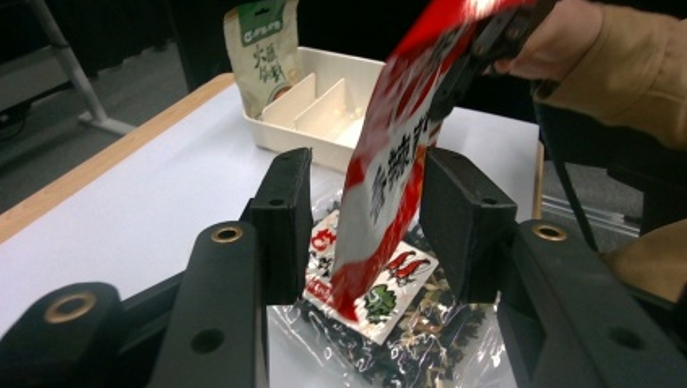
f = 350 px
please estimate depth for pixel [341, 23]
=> 92.6 centimeters.
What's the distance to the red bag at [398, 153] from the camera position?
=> 16.0 centimeters.
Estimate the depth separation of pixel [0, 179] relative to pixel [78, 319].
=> 140.5 centimeters.
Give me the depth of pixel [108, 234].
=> 37.7 centimeters.
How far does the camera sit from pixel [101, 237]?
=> 37.4 centimeters.
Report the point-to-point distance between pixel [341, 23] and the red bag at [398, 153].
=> 87.9 centimeters.
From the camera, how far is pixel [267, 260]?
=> 8.3 centimeters.
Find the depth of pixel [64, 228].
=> 38.4 centimeters.
